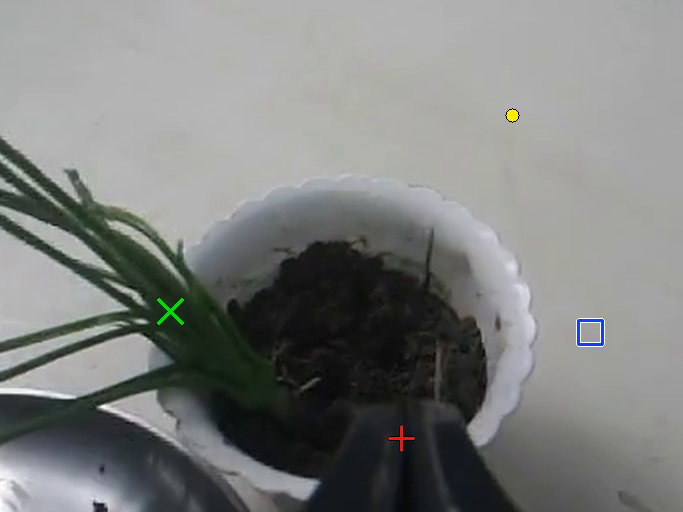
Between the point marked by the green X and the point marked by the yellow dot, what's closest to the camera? the point marked by the green X
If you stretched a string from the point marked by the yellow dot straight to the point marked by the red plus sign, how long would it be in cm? around 39.8 cm
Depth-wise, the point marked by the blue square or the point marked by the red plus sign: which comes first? the point marked by the red plus sign
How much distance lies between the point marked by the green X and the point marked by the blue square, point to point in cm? around 20.5 cm
